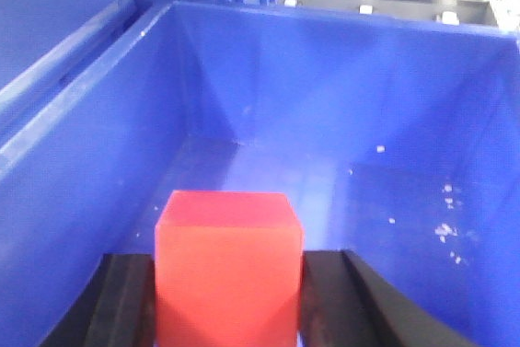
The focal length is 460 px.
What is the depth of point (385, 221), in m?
0.450
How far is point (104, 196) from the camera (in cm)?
38.2
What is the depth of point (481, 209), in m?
0.406
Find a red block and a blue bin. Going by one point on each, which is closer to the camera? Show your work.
Red block: at (230, 246), depth ≈ 10.7 cm
Blue bin: at (9, 43), depth ≈ 55.1 cm
Compare the depths: 10.7 < 55.1
Answer: red block
